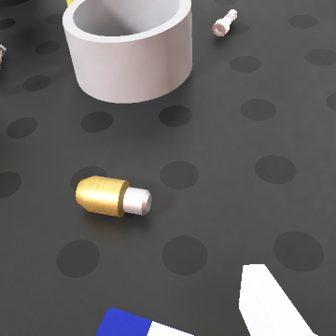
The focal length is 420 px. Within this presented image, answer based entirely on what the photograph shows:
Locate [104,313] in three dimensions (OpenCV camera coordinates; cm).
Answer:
(-2.9, 6.6, 18.9)

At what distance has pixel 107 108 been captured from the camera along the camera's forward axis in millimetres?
293

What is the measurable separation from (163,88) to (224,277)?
14.7 cm

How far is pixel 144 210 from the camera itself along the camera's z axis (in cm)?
21.5

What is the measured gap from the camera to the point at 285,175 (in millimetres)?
241

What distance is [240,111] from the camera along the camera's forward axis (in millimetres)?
281

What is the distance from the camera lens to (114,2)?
32.5cm

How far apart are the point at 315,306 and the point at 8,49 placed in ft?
1.04

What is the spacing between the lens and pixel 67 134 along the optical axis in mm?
276

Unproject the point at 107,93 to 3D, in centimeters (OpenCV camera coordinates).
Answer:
(-4.3, -5.3, 29.3)

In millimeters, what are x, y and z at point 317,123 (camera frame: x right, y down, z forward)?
(91, -27, 269)

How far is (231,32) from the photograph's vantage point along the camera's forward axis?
35.1cm

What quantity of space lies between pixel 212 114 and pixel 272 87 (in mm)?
49

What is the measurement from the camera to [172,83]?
29.8 centimetres

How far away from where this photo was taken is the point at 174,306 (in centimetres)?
19.0
